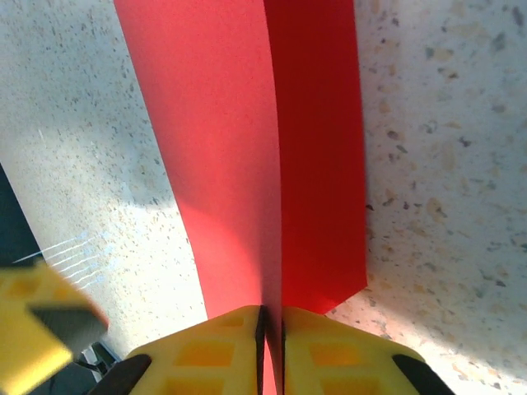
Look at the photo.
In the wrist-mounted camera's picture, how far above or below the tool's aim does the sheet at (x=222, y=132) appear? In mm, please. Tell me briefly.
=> Estimate: 48mm up.
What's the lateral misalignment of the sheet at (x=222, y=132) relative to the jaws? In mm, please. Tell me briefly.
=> Estimate: 14mm to the left.
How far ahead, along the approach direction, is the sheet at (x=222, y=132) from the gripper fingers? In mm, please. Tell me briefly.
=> The sheet at (x=222, y=132) is 26mm ahead.
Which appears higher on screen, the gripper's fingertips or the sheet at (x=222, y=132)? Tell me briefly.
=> The sheet at (x=222, y=132) is higher in the photo.
